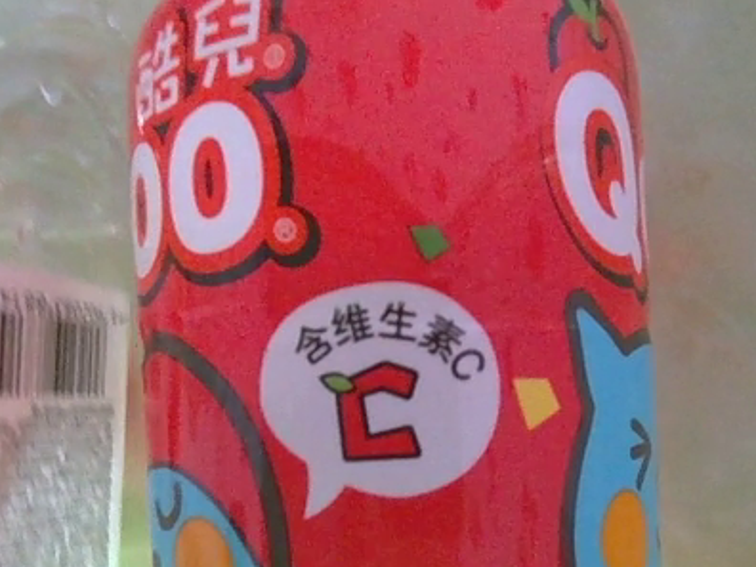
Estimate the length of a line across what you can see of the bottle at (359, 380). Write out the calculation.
Real size ≈ 4.8 cm
Edge pixels: (145, 391), (651, 367)
Size in the image = sqrt((651 - 145)^2 + (391 - 367)^2) = 507 px
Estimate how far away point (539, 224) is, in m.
0.06
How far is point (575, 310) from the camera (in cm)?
6.5
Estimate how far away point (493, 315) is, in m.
0.06
